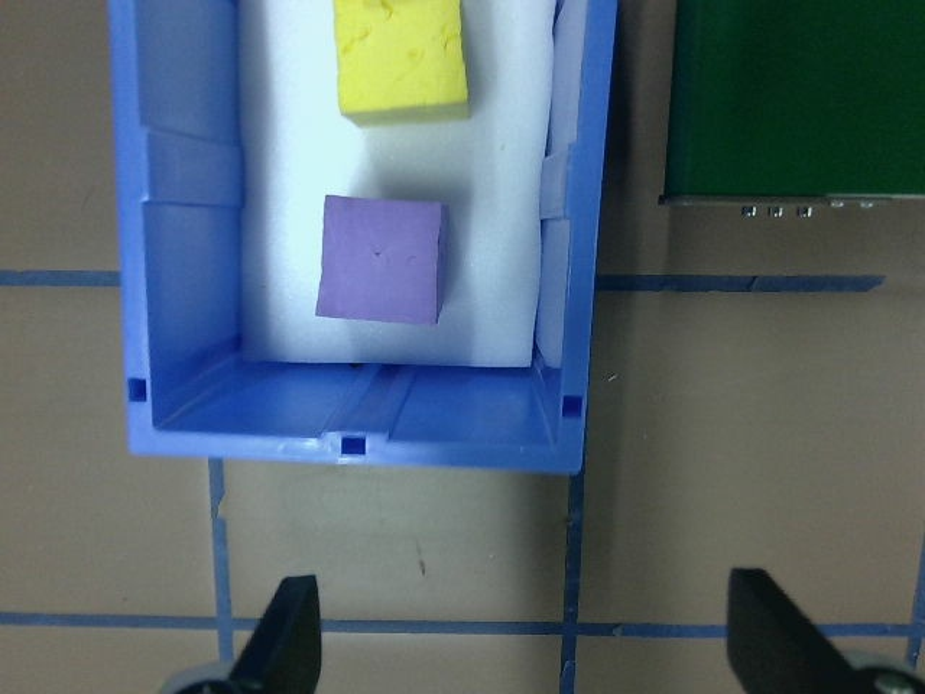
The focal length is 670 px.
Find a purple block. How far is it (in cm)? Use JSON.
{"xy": [379, 262], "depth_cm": 31.1}
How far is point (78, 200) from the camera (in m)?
0.391
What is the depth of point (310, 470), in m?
0.427
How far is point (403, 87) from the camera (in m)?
0.297
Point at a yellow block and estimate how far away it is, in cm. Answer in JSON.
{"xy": [402, 57], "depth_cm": 29.4}
